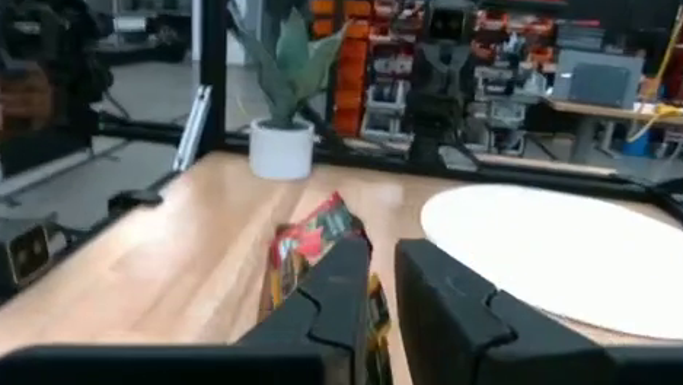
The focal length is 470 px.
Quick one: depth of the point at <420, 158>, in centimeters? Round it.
78 cm
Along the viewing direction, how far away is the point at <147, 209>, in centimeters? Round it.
56 cm
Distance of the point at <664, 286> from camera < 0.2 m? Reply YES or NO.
NO
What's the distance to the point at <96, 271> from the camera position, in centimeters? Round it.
43 cm
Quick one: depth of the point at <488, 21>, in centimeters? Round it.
214 cm
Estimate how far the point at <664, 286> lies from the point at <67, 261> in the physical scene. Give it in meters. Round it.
0.60 m
